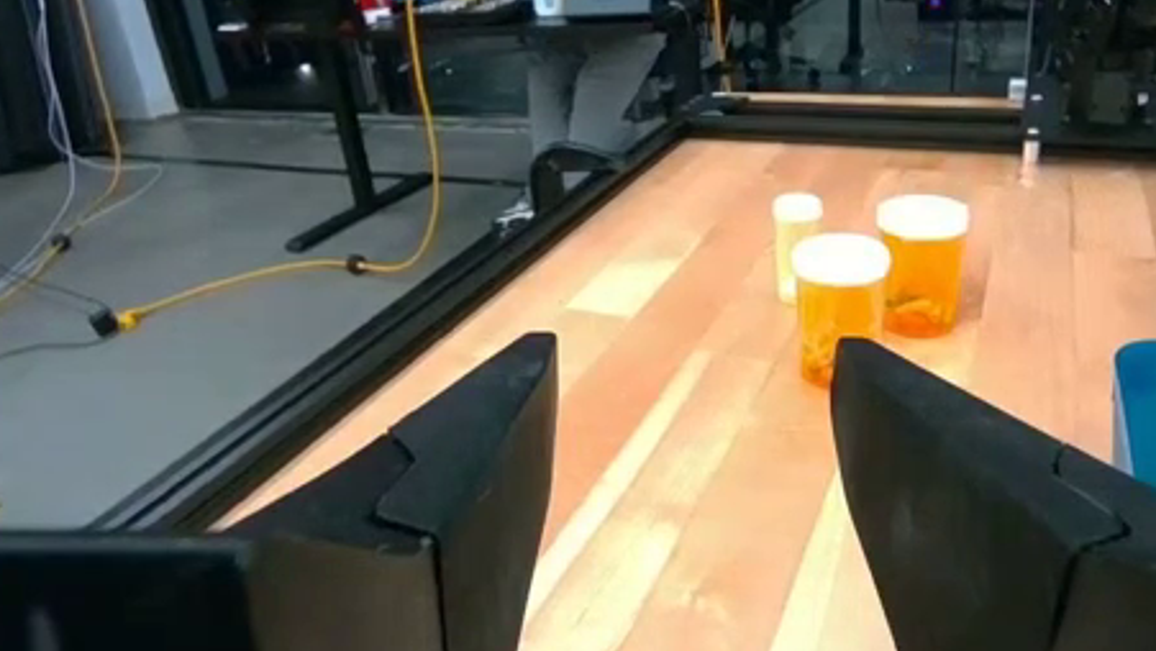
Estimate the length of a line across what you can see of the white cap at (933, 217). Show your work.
Real size ≈ 4.5 cm
Edges: (877, 217), (967, 217)
Size in the image = 967 - 877 = 90 px
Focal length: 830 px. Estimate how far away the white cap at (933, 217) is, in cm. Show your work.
Depth = focal length · real size / size in the image = 830 · 4.5 / 90 = 41.5 cm
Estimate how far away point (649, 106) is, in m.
2.632
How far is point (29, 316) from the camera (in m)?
2.629
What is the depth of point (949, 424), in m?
0.078
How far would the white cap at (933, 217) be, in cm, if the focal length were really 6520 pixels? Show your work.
Depth = focal length · real size / size in the image = 6520 · 4.5 / 90 = 326.0 cm
